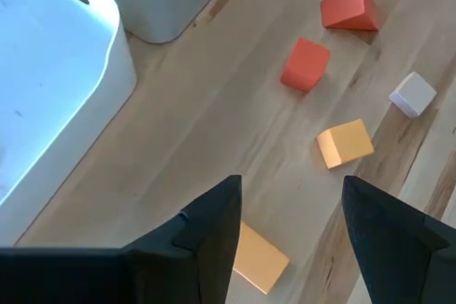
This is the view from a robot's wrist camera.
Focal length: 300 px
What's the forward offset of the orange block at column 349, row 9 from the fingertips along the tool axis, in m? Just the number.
0.204

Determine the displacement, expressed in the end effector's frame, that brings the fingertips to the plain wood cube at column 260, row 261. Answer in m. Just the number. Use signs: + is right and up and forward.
[-0.017, -0.104, 0.080]

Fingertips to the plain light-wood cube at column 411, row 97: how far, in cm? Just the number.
21.0

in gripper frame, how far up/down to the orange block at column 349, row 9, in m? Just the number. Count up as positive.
0.072

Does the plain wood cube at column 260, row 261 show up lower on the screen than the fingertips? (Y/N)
Y.

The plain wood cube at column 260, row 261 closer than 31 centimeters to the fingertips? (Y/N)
Y.

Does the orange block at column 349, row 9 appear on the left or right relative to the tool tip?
right

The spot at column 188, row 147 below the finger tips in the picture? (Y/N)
N.

